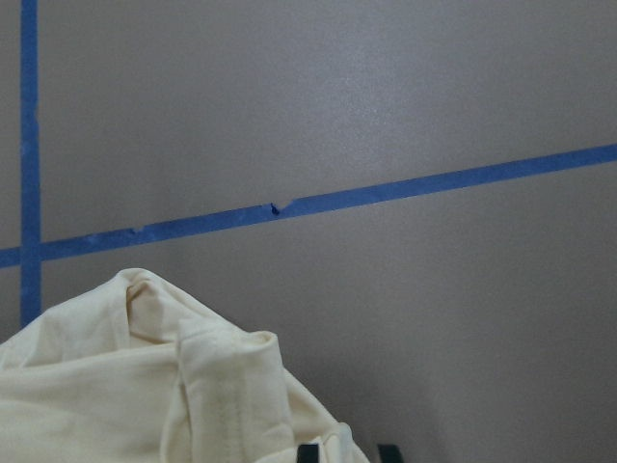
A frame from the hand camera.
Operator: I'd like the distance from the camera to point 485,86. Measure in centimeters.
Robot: Depth: 26.5cm.
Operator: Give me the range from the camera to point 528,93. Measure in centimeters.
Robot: I'd estimate 26.5cm.
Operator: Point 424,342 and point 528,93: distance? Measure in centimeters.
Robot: They're about 16.2cm apart.
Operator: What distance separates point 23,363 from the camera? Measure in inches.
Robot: Around 7.5in.
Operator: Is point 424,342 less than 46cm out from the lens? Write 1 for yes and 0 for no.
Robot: 1
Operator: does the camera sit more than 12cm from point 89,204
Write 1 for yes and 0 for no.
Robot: 1
